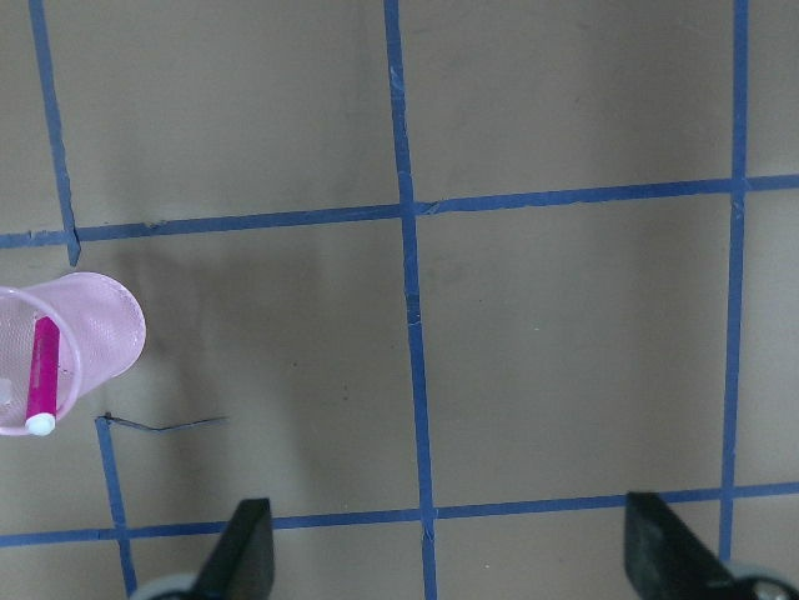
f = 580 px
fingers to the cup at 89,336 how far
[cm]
28.5
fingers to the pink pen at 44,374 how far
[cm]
29.8
